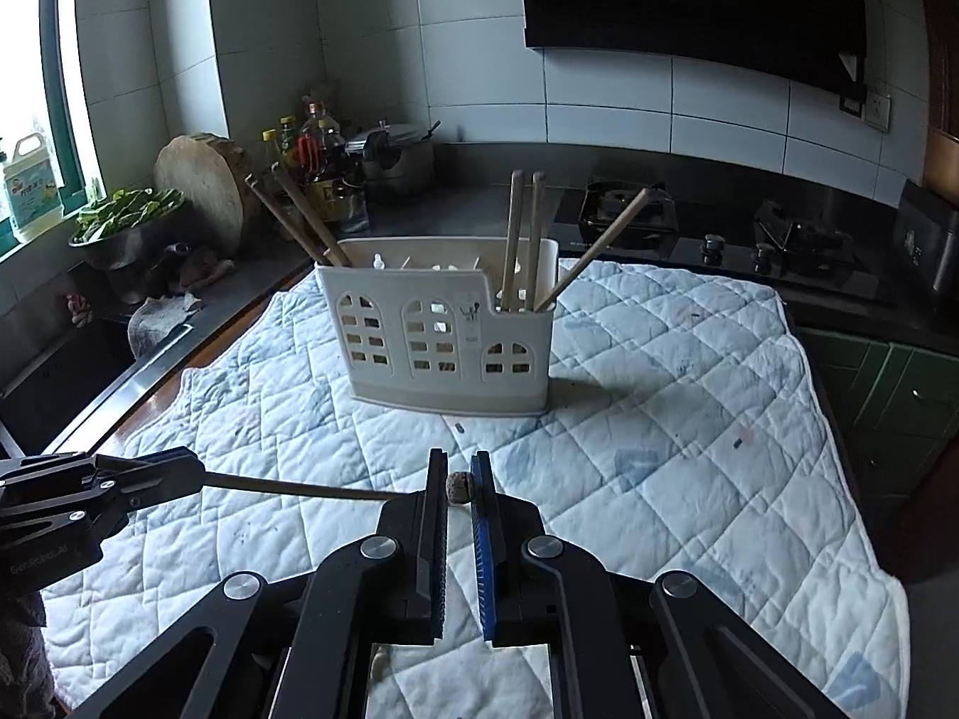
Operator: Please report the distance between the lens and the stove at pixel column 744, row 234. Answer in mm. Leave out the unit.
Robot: 818
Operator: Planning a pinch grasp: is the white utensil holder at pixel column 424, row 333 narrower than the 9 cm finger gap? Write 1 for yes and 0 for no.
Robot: 0
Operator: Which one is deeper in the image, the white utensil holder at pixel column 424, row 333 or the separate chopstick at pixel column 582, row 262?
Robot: white utensil holder
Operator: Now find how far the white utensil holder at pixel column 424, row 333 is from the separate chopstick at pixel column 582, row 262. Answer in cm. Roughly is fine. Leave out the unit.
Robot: 14
